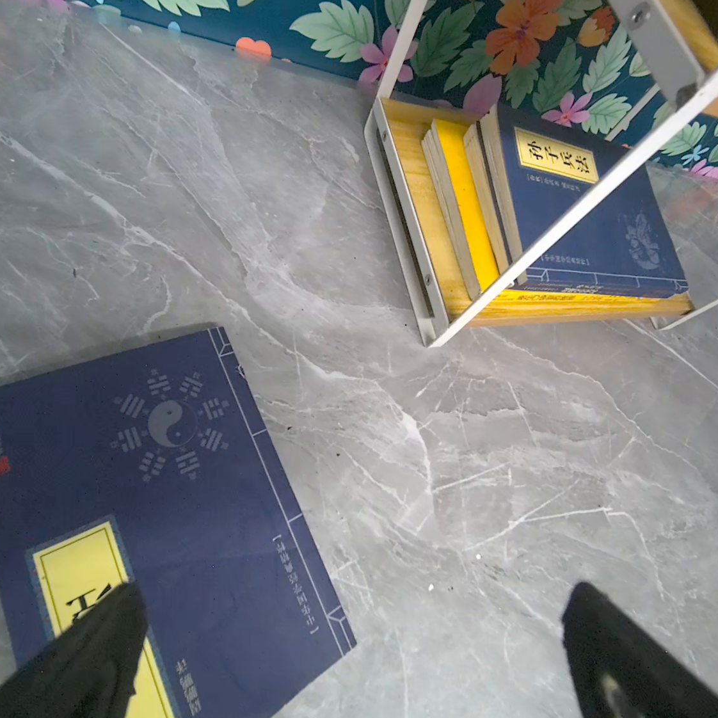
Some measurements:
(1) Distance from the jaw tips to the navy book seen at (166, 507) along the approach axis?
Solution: 0.103 metres
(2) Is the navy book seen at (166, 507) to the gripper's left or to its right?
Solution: left
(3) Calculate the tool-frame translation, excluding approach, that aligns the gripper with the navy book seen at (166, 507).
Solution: 0.094 metres left / 0.070 metres down
